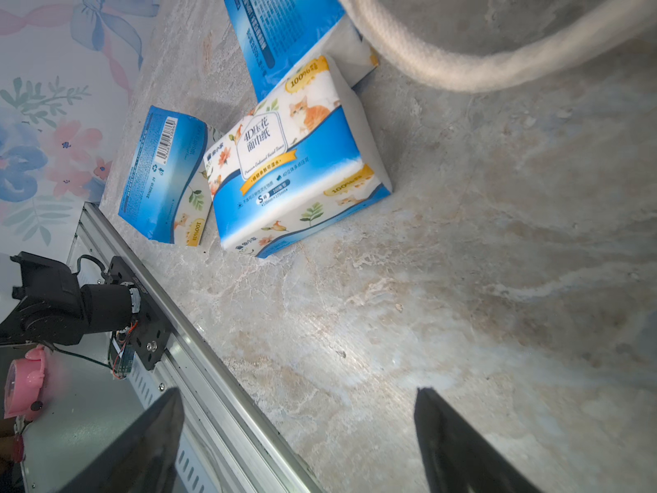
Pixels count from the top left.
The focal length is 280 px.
Prompt: What left-right shift would put the TCP in line with the blue pack seen at column 164, row 204?
Response: 6.1 inches to the left.

Prompt: 20 inches forward along the gripper axis — would that still leave it short of the blue pack seen at column 164, row 204? Yes or no?
Response: No.

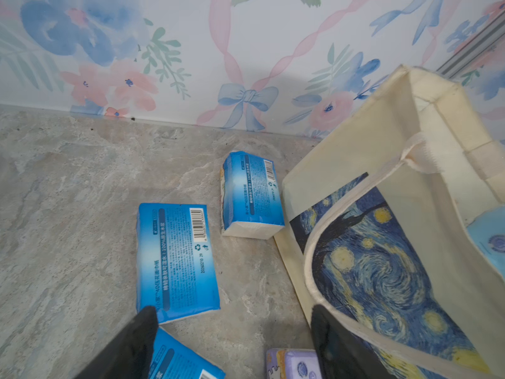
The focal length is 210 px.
Prompt: What left-right shift would put the TCP in line with the blue pack seen at column 177, row 286?
Response: 2.5 inches to the left.

Prompt: 7 inches forward along the gripper axis — would that still leave it short of the cream canvas bag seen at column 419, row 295? Yes or no?
Response: No.

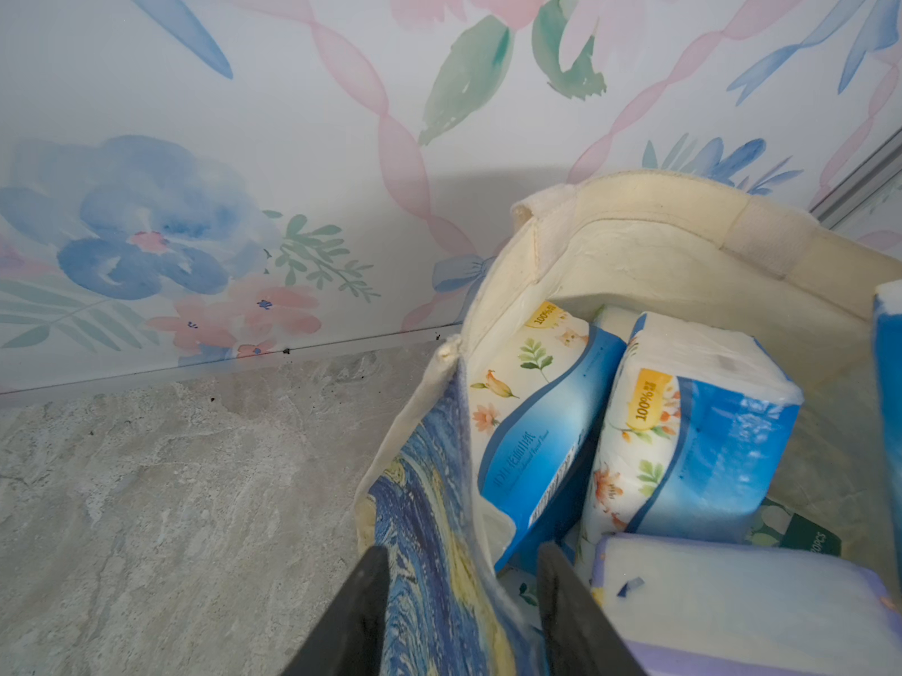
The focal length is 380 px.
Prompt: What left-right shift would put the TCP in line with the barcode?
Response: 1.8 inches to the right.

Prompt: 1 inch forward along the gripper axis — would that still leave it short of the barcode? Yes or no?
Response: Yes.

